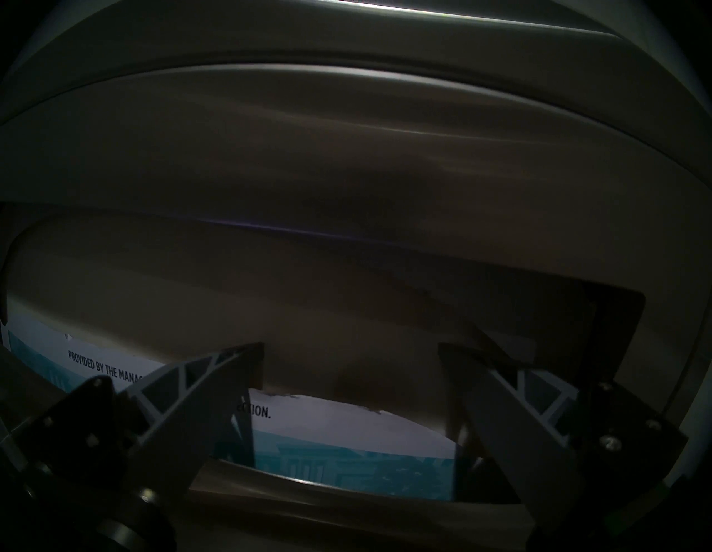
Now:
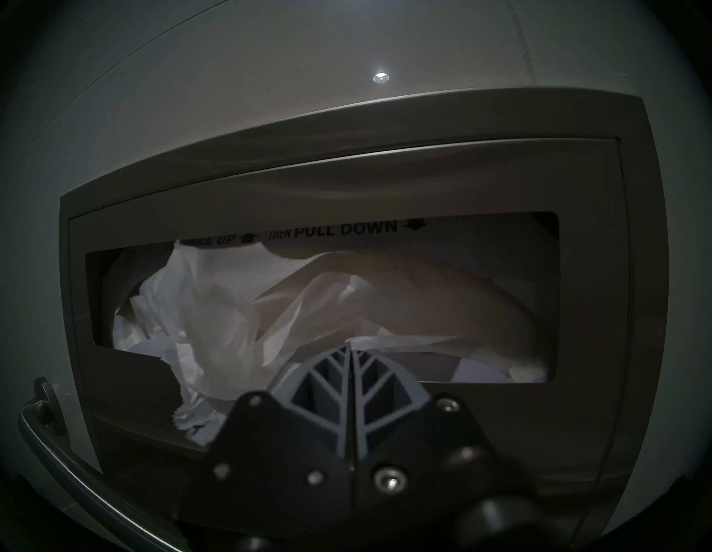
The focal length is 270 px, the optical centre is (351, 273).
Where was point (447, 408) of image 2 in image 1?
on the gripper
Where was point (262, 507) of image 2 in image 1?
on the gripper
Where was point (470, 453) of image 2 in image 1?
on the gripper
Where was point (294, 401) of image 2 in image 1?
on the gripper
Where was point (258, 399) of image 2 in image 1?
on the gripper
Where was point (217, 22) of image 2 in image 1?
out of view
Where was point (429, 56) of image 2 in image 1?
out of view
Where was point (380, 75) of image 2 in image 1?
out of view
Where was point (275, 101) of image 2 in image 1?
out of view
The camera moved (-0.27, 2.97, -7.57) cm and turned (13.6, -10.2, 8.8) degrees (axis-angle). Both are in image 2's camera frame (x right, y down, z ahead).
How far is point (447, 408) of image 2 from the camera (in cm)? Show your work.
Same point in image 1: it moves with the camera, so can't triangulate
Depth: about 6.9 cm
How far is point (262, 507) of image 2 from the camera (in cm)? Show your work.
Same point in image 1: it moves with the camera, so can't triangulate
Depth: about 4.3 cm
